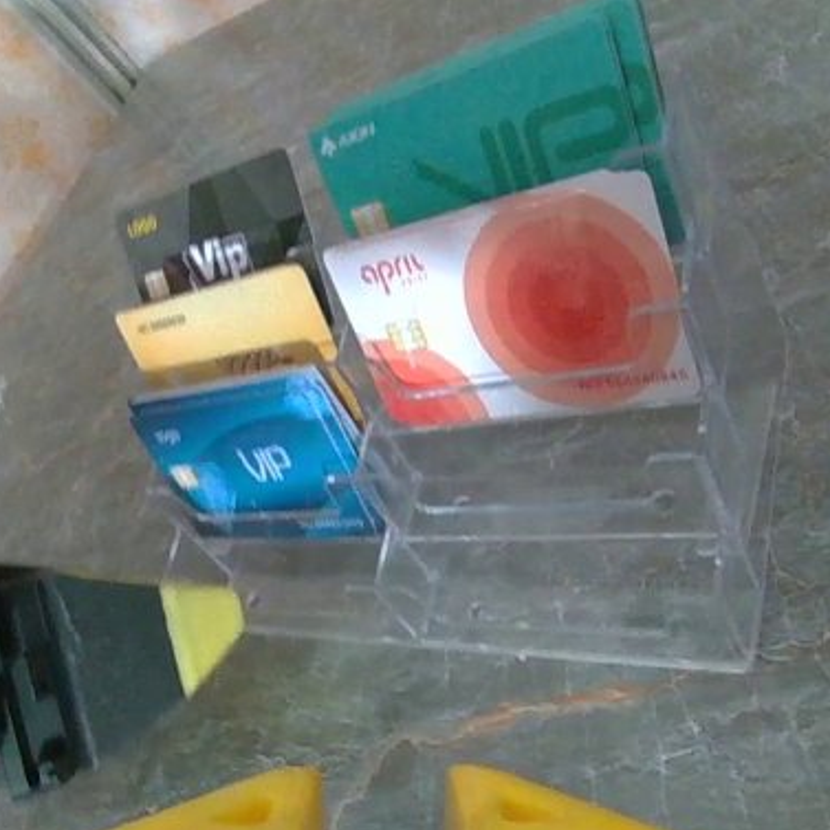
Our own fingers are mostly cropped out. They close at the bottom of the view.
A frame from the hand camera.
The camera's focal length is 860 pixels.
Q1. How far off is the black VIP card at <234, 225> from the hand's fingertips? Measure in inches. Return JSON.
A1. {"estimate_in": 8.6}

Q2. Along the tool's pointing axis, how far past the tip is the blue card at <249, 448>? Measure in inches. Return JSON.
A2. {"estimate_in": 7.3}

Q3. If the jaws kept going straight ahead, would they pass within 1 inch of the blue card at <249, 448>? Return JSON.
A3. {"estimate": false}

